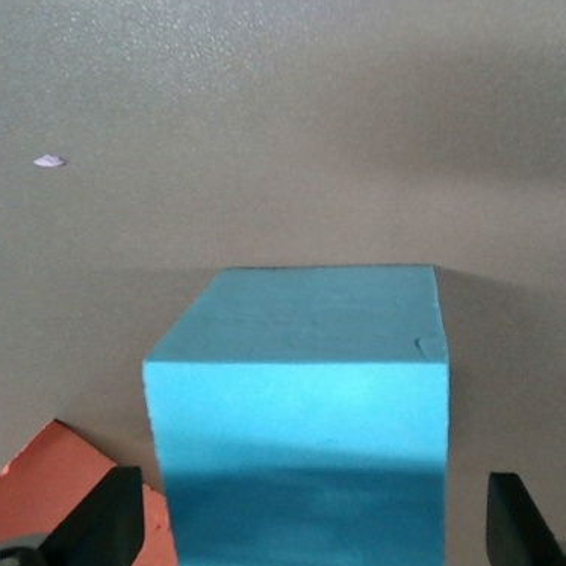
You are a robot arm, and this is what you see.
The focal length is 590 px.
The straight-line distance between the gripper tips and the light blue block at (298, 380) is 64 mm.
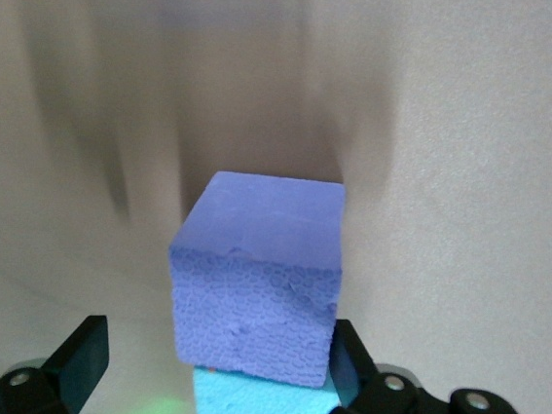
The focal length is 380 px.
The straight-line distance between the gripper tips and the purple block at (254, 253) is 58 mm.
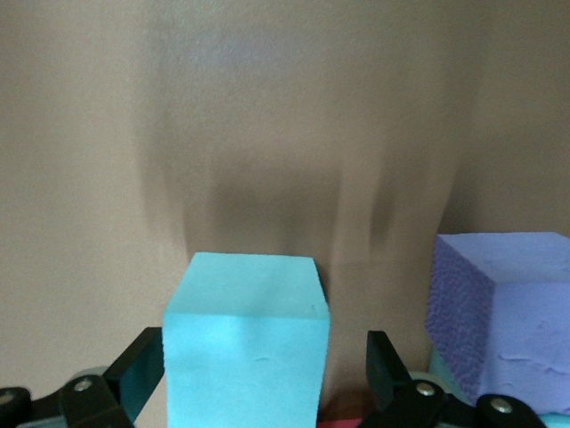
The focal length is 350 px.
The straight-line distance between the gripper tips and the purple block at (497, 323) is 98 mm.
